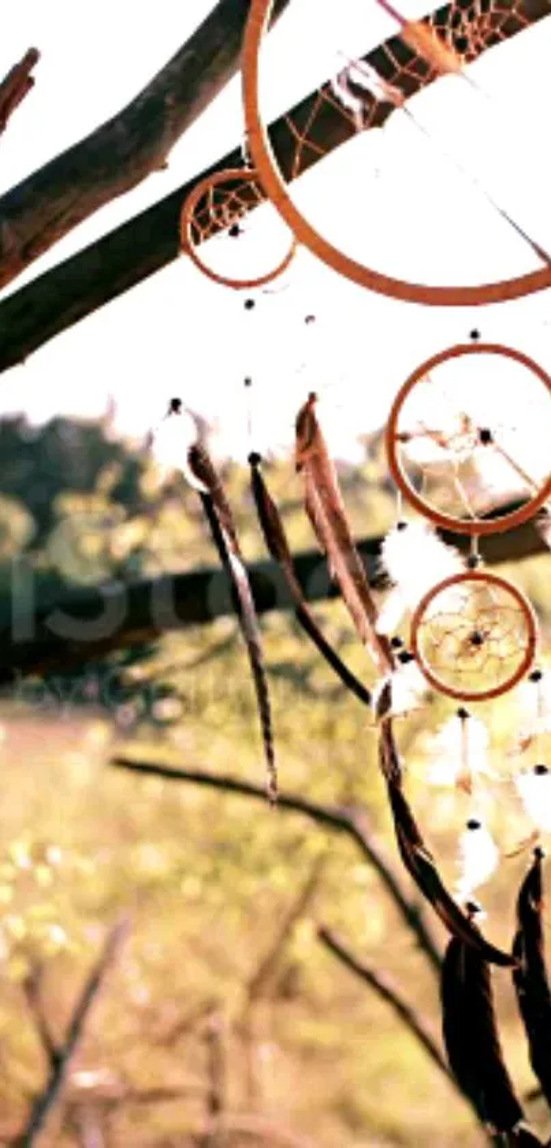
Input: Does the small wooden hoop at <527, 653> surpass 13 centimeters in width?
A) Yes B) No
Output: B
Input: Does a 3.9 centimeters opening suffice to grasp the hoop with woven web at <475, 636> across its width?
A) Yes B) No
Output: B
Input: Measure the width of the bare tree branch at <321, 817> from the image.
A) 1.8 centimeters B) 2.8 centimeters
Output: A
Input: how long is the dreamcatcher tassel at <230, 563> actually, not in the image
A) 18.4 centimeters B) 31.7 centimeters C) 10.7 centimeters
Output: A
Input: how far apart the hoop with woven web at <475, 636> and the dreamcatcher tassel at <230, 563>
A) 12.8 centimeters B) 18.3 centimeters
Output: A
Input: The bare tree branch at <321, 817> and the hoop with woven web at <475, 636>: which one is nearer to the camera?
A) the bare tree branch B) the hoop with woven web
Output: B
